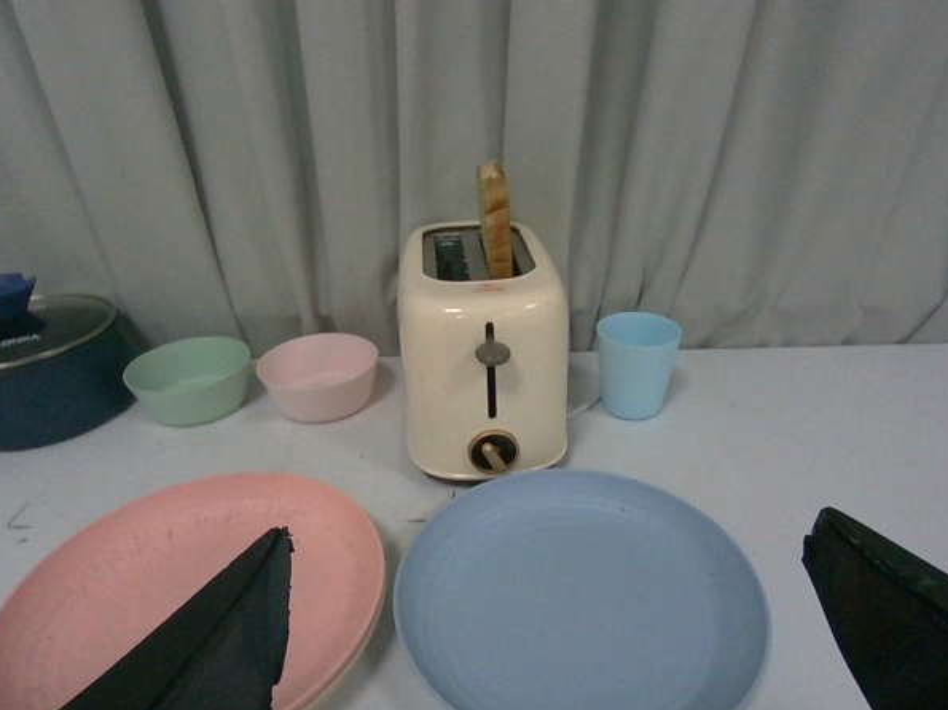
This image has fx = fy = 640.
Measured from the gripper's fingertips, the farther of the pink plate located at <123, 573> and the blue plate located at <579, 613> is the pink plate.
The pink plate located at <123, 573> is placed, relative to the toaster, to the left in this shot.
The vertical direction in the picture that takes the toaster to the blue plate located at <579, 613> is down.
